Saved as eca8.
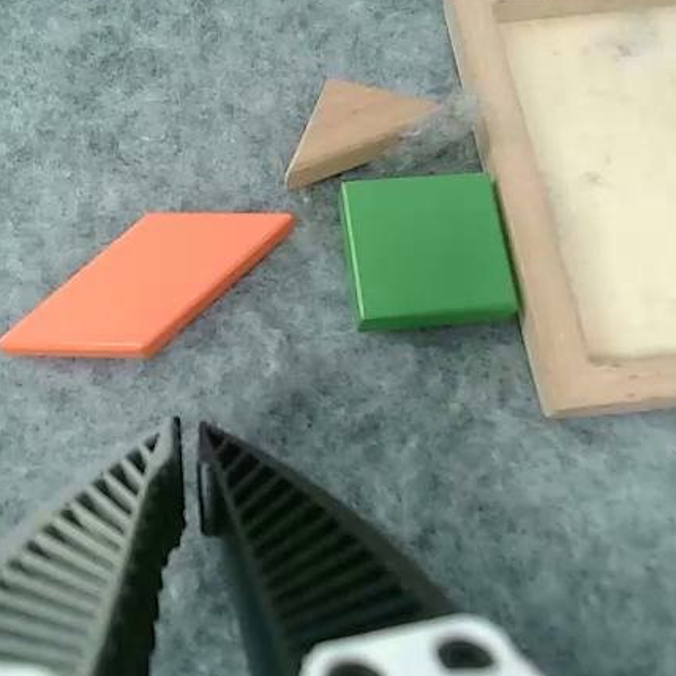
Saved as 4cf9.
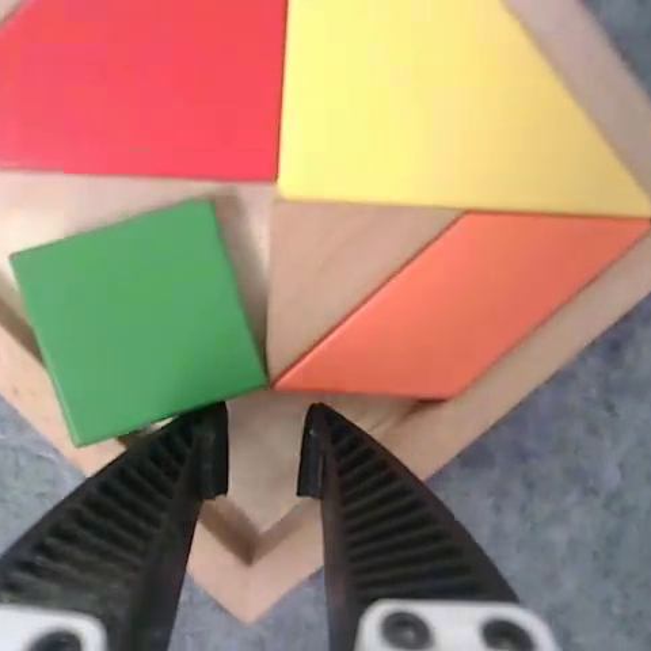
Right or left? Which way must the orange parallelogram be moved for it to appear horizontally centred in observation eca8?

Right.

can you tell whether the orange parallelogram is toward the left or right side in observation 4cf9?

Right.

